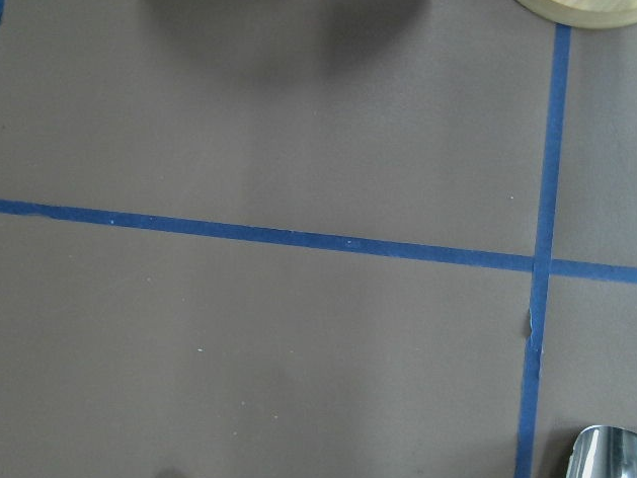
Operator: Along the viewing direction, how far away is the spot at (558, 137)? Use inches.
Robot: 11.8 inches
Operator: What distance separates the spot at (500, 461) from the camera? Use inches.
Robot: 11.5 inches
Operator: How much distance separates the camera from the spot at (593, 214)? Use inches.
Robot: 11.6 inches
Operator: If I'm looking through this camera, how far away is the spot at (329, 309)? Use inches.
Robot: 12.1 inches
